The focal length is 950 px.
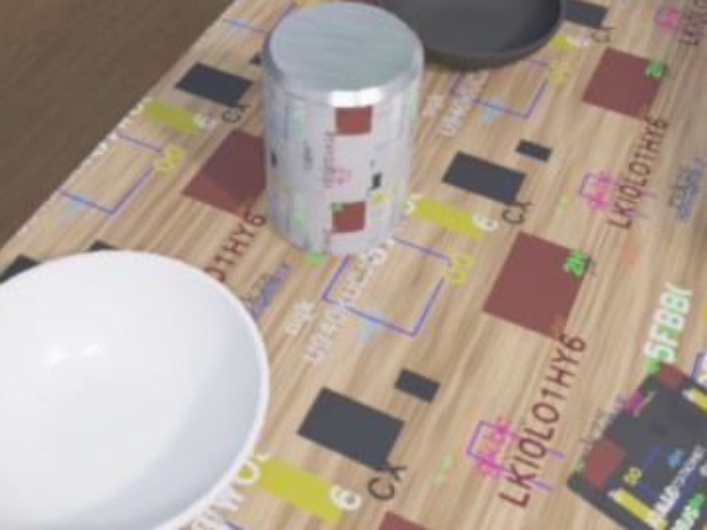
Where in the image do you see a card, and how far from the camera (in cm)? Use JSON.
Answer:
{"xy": [666, 460], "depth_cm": 42.5}

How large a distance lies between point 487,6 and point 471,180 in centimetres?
15.8

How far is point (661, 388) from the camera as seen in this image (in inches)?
17.66

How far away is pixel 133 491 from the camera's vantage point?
0.40 m

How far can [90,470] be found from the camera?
16.02 inches

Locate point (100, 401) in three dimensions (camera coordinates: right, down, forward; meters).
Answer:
(-0.114, 0.062, 0.428)

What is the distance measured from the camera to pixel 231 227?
0.50 m

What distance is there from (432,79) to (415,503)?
277 millimetres

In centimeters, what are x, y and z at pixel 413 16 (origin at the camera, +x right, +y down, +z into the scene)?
(3.9, -16.1, 61.2)

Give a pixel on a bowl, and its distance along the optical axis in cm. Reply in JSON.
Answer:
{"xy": [473, 4], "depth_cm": 62.5}

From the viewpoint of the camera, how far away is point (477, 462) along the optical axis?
422 millimetres

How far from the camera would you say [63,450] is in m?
0.41

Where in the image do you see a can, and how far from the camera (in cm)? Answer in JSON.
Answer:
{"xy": [338, 126], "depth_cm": 41.6}

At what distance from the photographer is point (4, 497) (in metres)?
0.39

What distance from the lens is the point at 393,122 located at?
1.397 ft

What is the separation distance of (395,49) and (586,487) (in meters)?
0.21
